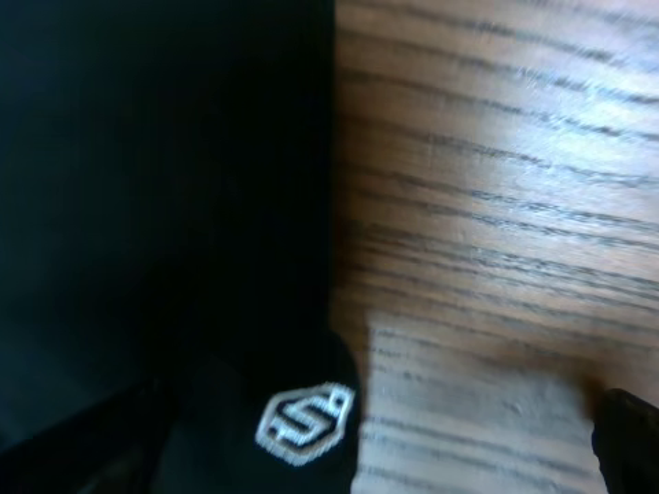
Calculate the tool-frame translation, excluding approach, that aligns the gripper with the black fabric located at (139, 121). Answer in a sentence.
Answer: Aligning the claw with the black fabric located at (139, 121) in the tool frame takes 5.2 cm left and 5.5 cm up.
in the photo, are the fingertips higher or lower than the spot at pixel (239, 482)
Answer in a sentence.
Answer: The fingertips are higher in the photo.
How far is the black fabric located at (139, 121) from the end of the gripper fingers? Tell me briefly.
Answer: Around 8.0 cm to the black fabric located at (139, 121).
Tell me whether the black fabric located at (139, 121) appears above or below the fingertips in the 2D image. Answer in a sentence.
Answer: In the 2D image, the black fabric located at (139, 121) is above the fingertips.
